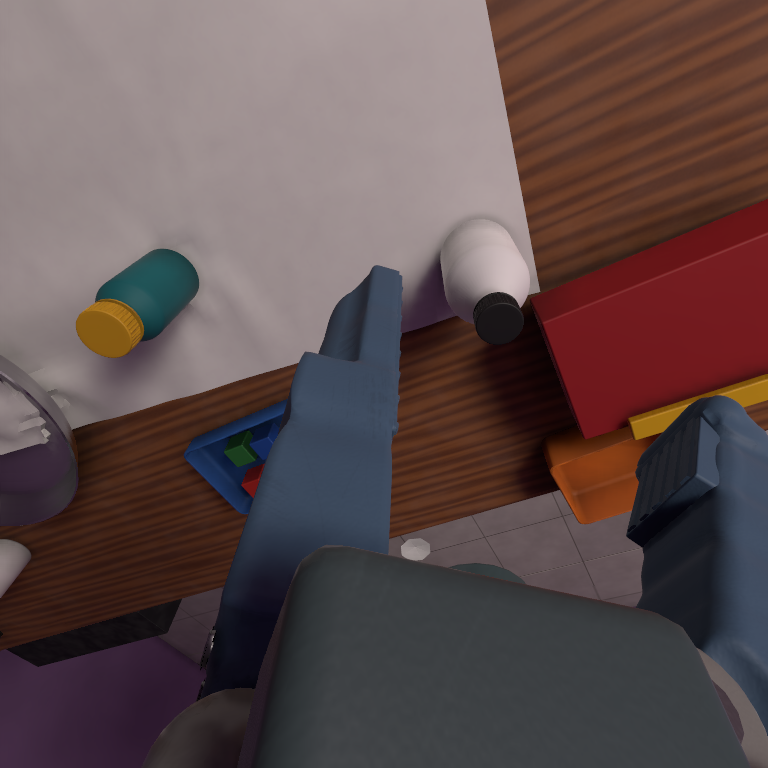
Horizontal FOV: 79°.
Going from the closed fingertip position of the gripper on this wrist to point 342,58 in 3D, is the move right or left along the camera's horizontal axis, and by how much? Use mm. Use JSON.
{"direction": "left", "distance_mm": 33}

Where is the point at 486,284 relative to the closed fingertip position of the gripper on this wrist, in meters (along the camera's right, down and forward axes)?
(0.071, -0.049, 0.181)

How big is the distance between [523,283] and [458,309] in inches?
2.02

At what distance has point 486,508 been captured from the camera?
2.024ft

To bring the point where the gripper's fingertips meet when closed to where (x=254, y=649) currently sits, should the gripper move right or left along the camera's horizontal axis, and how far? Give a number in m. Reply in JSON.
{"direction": "left", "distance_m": 0.017}

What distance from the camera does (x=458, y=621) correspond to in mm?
30

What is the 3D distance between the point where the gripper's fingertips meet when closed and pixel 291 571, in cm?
10.3

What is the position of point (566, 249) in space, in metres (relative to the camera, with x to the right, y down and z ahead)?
(0.165, -0.121, 0.419)

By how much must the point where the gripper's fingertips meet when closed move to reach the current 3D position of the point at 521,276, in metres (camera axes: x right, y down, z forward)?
(0.100, -0.058, 0.193)

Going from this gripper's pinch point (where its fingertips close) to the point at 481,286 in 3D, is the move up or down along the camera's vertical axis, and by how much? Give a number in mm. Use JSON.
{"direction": "up", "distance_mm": 48}

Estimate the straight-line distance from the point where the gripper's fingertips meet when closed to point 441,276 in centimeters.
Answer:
30.4

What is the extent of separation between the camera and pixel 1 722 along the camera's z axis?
1.709 meters

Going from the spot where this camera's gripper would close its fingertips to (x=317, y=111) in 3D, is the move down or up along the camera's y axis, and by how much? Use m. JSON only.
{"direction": "up", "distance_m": 0.194}

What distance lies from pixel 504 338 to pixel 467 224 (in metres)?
0.134

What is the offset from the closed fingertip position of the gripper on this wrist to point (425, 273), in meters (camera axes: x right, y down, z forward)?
(0.037, -0.082, 0.287)

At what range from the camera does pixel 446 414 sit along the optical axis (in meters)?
0.531

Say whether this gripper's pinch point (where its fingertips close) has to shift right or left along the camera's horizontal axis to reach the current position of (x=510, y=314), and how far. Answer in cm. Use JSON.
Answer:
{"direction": "right", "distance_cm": 8.1}

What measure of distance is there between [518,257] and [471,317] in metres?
0.056

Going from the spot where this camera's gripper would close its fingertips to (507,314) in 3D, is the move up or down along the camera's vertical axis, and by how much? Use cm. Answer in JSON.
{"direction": "up", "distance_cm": 2.4}

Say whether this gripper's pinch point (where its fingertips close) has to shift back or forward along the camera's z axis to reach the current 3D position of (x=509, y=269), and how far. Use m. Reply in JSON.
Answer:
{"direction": "forward", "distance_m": 0.187}
